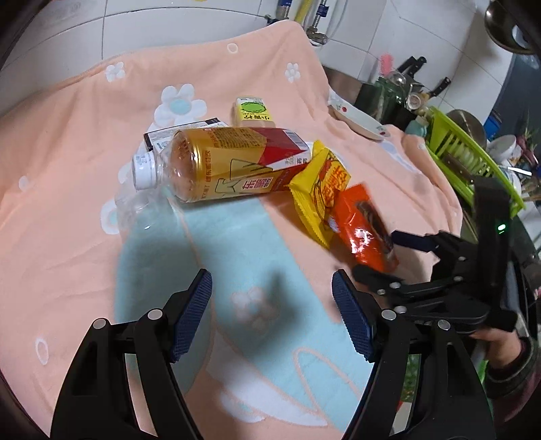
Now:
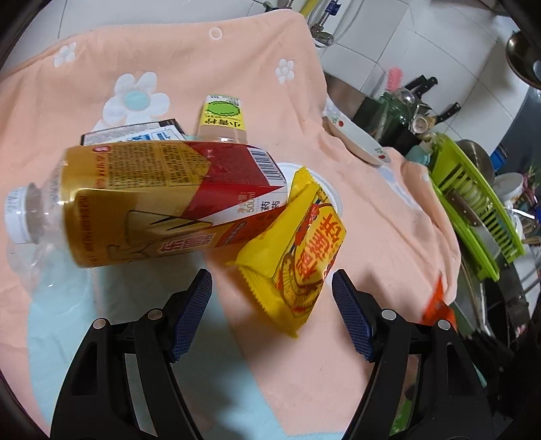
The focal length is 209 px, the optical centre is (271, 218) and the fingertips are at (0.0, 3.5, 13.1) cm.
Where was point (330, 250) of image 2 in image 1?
[340, 187]
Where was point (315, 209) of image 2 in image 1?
[329, 162]
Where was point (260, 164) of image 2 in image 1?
[292, 138]
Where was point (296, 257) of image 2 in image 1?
[321, 187]
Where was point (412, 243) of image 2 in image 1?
[412, 196]
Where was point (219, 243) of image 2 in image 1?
[273, 187]
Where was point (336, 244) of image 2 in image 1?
[344, 183]
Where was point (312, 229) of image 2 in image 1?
[328, 174]
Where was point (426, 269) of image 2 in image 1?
[426, 215]
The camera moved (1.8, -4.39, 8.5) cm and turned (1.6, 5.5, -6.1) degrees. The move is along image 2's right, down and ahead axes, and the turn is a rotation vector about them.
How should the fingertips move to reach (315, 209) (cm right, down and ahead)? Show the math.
Same point in image 1: (329, 162)
Lens distortion: too large to triangulate
Estimated depth ≈ 14.0 cm
Right of the camera = (x - centre x) * depth / focal length = (315 - 271) * 14.0 / 209 = 2.9 cm
Down from the camera = (y - centre y) * depth / focal length = (209 - 218) * 14.0 / 209 = -0.6 cm
Offset = (right, down, depth) - fingertips = (2.9, -0.6, 14.0) - (0.0, 3.5, 13.1) = (2.9, -4.1, 0.9) cm
Between the fingers? no
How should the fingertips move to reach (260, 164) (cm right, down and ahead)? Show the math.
Same point in image 1: (292, 138)
Lens distortion: too large to triangulate
Estimated depth ≈ 13.6 cm
Right of the camera = (x - centre x) * depth / focal length = (260 - 271) * 13.6 / 209 = -0.7 cm
Down from the camera = (y - centre y) * depth / focal length = (164 - 218) * 13.6 / 209 = -3.5 cm
Offset = (right, down, depth) - fingertips = (-0.7, -3.5, 13.6) - (0.0, 3.5, 13.1) = (-0.7, -7.0, 0.5) cm
Between the fingers? no
